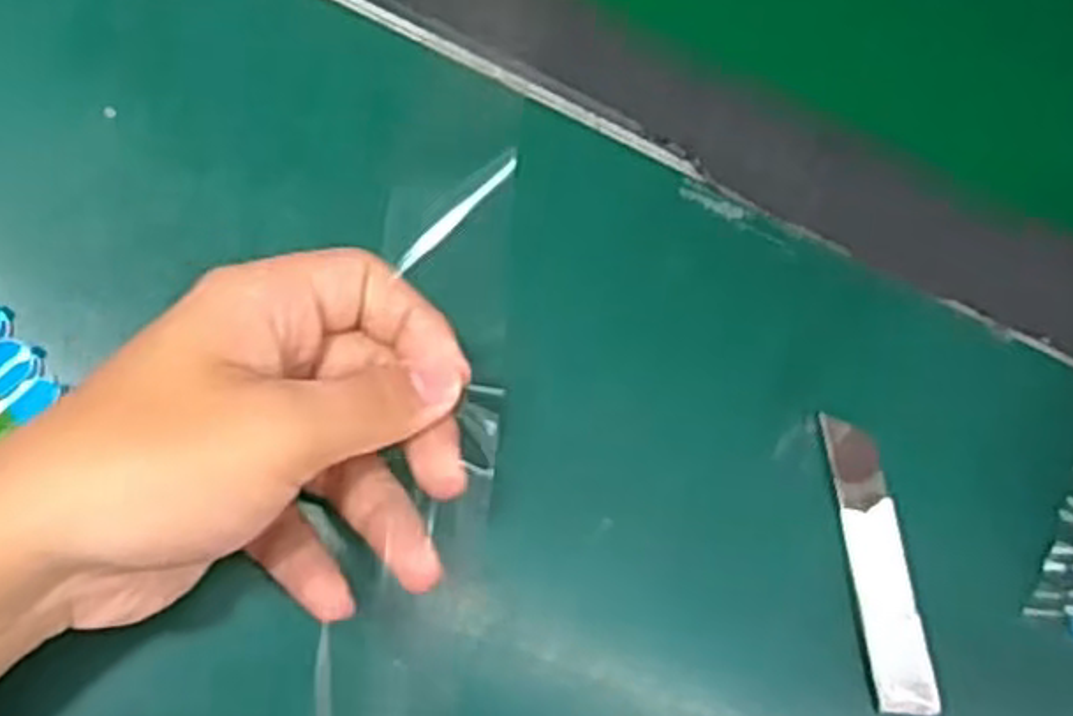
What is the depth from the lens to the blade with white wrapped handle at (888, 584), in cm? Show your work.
Edge pixels: (843, 420), (912, 715)
Physical size across the line of sight ≈ 10.1 cm
Size in the image = sqrt((912 - 843)^2 + (715 - 420)^2) = 303 px
Focal length ≈ 1150 px
Depth = focal length * physical size / size in the image = 1150 * 10.1 / 303 = 38.3 cm
